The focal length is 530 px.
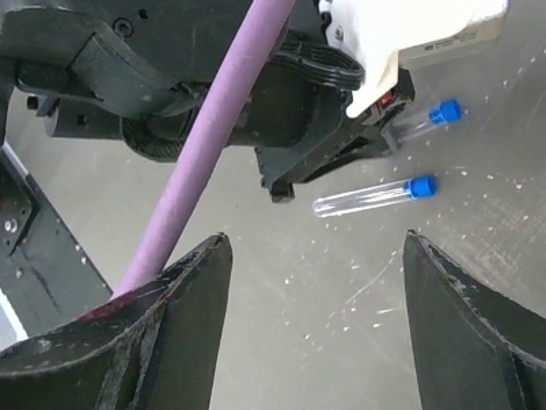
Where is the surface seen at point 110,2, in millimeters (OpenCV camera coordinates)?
(-39, -49, 129)

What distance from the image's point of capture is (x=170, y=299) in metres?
0.101

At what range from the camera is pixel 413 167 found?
0.332 meters

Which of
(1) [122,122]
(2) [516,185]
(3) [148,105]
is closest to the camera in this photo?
(3) [148,105]

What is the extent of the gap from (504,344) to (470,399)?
12mm

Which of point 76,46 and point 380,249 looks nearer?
point 76,46

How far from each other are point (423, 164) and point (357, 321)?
4.36 inches

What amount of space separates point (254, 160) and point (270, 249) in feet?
0.227

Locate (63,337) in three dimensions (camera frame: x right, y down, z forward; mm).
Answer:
(-31, 20, 85)

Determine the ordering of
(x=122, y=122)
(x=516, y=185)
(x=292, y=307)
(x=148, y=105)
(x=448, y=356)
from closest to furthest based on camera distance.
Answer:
(x=448, y=356) < (x=148, y=105) < (x=122, y=122) < (x=516, y=185) < (x=292, y=307)

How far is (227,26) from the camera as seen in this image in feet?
0.464

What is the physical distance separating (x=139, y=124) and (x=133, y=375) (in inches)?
5.47

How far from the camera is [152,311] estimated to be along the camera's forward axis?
0.310 ft

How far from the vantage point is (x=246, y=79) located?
0.361 ft

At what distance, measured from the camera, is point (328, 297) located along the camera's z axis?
36.5cm

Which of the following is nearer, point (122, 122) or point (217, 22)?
point (217, 22)

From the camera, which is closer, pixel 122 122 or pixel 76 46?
pixel 76 46

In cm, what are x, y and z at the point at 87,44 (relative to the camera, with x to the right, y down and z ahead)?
(-4.8, -4.2, 14.3)

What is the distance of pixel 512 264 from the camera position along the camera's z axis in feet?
0.956

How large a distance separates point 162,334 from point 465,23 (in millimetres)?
140

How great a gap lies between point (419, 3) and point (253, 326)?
28.6 cm

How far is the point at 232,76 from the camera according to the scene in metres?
0.109

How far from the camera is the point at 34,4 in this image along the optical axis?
12.6cm
